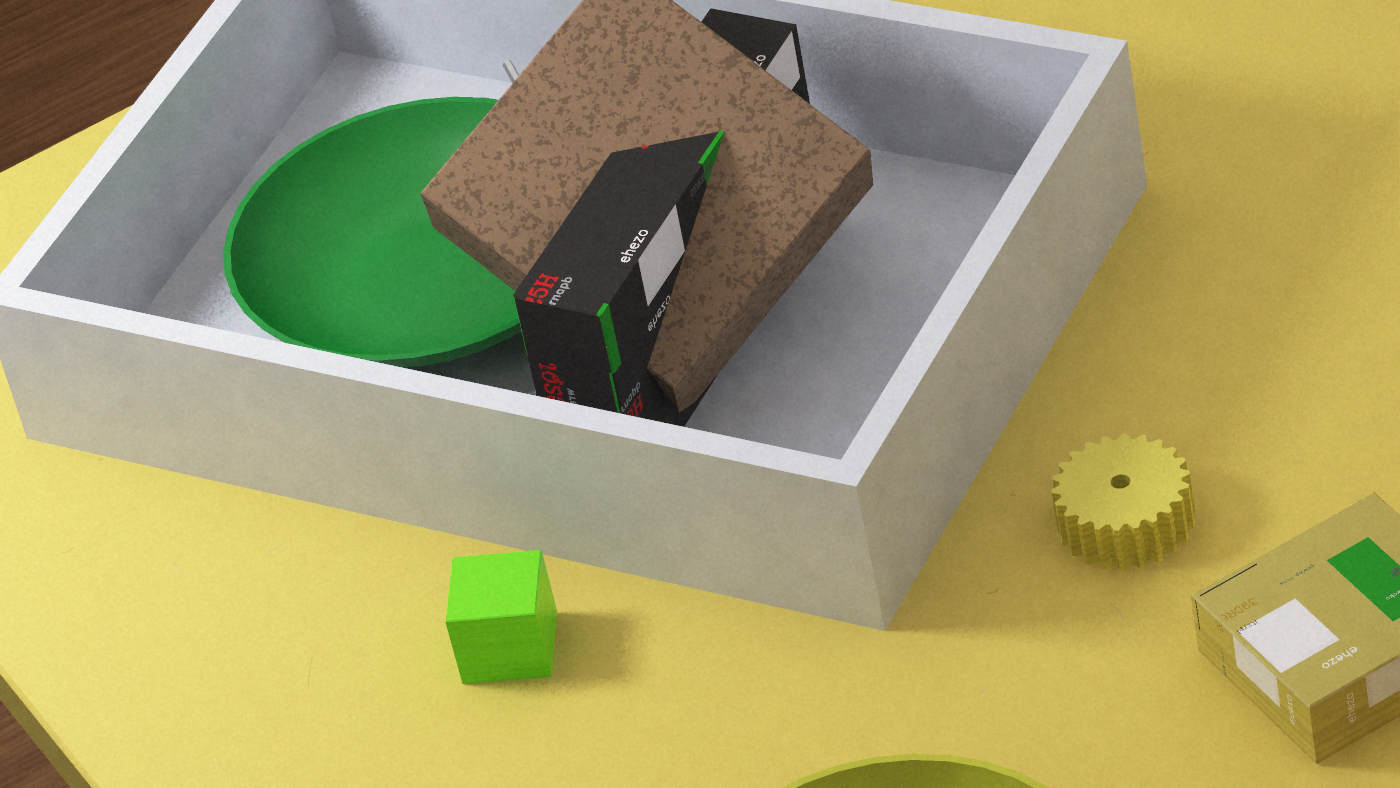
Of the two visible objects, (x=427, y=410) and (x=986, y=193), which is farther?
(x=986, y=193)

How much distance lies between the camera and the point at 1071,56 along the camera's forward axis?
6.931 ft

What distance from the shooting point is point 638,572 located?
204.1 centimetres

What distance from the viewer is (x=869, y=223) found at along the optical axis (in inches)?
85.25

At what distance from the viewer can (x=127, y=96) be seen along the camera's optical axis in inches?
146.71

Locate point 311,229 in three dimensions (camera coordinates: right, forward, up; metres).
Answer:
(-0.159, 2.200, 0.067)

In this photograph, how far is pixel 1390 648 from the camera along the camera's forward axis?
1909 millimetres

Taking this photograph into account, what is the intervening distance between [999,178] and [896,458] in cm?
22.9

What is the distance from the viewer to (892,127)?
2185 mm

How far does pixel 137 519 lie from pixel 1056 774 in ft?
1.318

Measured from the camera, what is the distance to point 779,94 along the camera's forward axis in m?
2.073

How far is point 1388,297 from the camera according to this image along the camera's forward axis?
208.8 centimetres

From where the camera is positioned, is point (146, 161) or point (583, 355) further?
point (146, 161)

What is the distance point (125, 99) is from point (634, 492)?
1773 mm

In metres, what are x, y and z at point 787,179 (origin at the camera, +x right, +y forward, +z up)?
(0.034, 2.064, 0.082)

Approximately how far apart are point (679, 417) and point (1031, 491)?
0.143 m

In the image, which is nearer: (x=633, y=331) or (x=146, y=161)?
(x=633, y=331)
